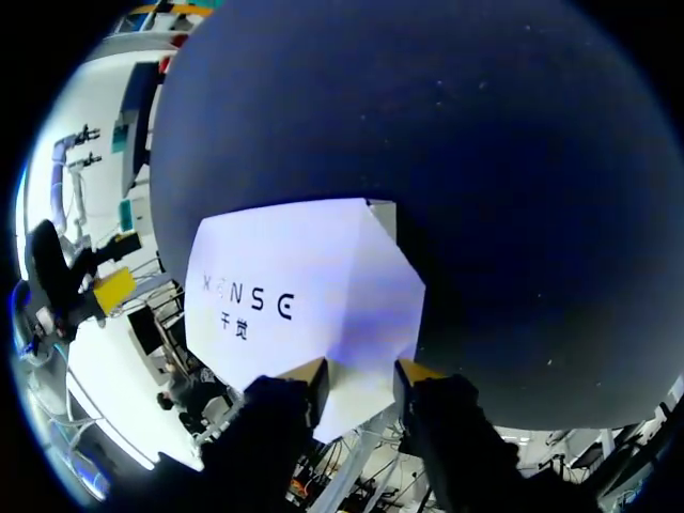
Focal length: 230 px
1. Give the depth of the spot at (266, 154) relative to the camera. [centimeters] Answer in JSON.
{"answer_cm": 17.6}
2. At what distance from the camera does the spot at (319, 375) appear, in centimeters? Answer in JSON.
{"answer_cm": 10.6}
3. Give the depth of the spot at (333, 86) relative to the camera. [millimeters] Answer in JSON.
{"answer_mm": 127}
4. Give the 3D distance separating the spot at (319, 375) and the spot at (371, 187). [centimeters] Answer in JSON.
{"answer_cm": 12.2}
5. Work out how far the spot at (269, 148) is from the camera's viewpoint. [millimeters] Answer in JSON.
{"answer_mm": 172}
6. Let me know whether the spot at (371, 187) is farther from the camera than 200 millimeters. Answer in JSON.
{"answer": false}
